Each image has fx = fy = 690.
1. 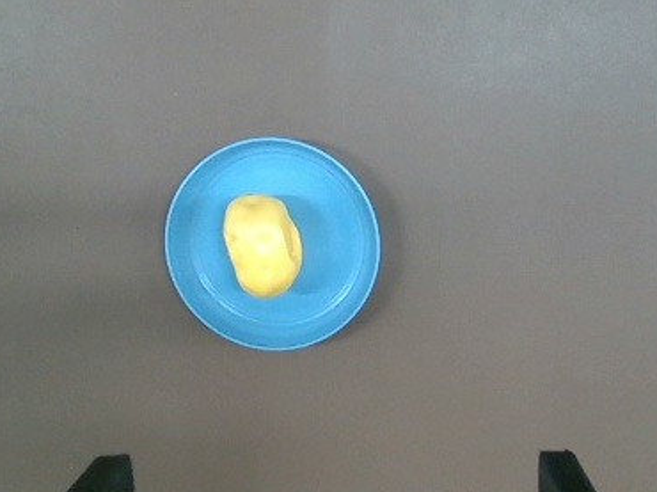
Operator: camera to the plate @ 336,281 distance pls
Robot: roughly 64.7 centimeters
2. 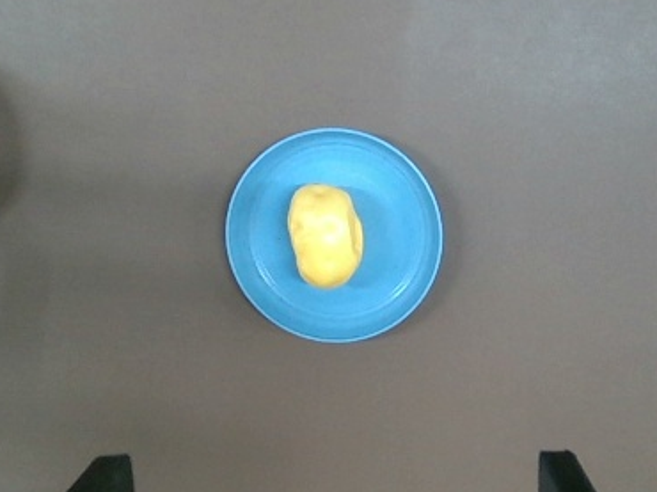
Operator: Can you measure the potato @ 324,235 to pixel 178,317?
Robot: roughly 18.7 centimeters
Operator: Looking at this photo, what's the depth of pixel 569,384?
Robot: roughly 64.5 centimeters
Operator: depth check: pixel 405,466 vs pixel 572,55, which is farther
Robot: pixel 405,466
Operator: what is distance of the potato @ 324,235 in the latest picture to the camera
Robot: roughly 59.6 centimeters
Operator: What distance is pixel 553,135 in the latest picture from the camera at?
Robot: roughly 60.3 centimeters
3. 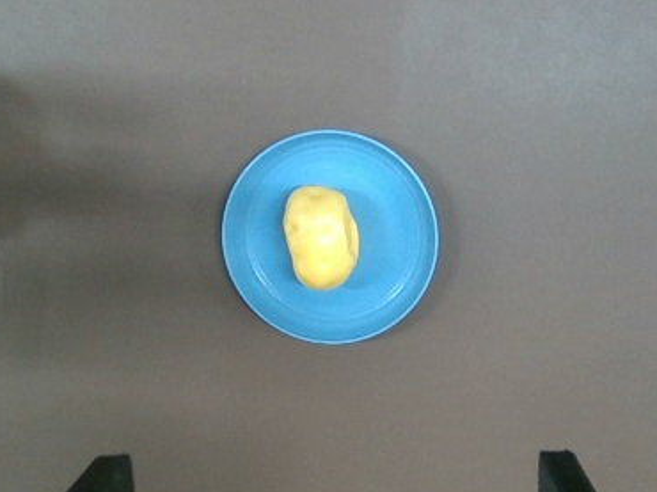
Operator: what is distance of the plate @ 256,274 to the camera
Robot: roughly 65.8 centimeters
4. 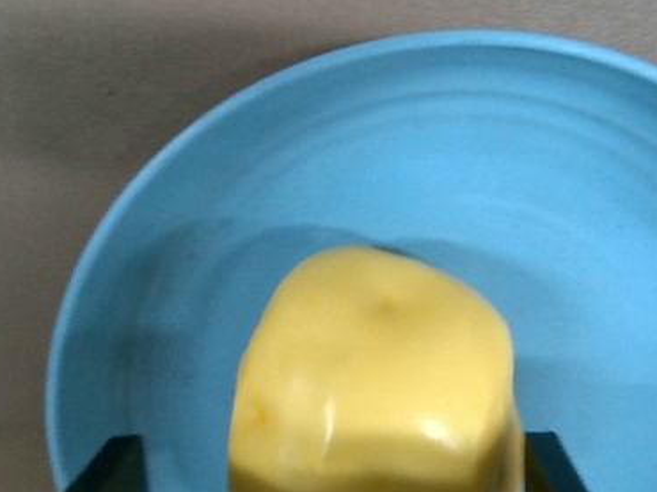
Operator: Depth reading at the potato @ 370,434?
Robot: roughly 14.0 centimeters
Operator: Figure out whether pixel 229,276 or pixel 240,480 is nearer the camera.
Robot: pixel 240,480
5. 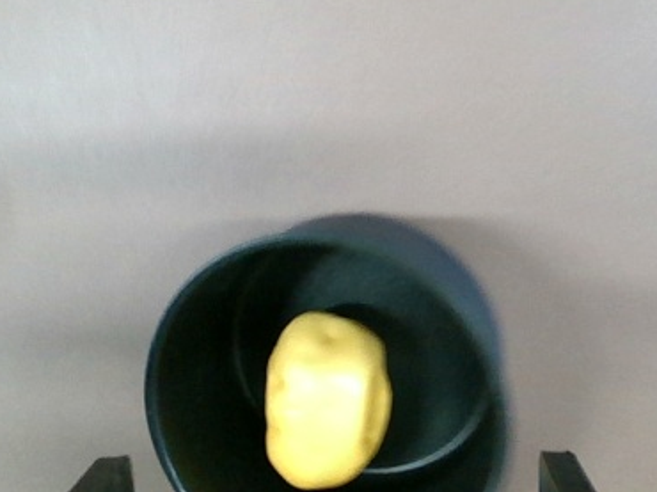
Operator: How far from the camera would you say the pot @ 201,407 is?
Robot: roughly 36.8 centimeters
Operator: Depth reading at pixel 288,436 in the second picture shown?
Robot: roughly 69.6 centimeters
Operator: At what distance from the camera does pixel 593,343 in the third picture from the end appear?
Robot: roughly 63.4 centimeters
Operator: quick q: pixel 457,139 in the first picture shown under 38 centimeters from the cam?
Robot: no
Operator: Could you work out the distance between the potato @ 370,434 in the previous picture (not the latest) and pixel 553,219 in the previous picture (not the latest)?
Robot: roughly 7.0 centimeters
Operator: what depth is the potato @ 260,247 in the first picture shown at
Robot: roughly 60.3 centimeters
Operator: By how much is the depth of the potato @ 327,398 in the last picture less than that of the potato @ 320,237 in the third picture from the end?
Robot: 27.0 centimeters
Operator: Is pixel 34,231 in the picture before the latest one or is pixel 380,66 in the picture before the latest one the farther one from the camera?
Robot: pixel 34,231 in the picture before the latest one
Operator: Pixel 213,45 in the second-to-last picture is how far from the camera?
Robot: roughly 17.1 centimeters
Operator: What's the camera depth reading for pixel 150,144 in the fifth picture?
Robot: roughly 40.6 centimeters
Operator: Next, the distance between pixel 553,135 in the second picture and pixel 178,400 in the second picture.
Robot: roughly 44.5 centimeters
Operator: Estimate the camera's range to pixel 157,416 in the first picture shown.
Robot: roughly 70.8 centimeters
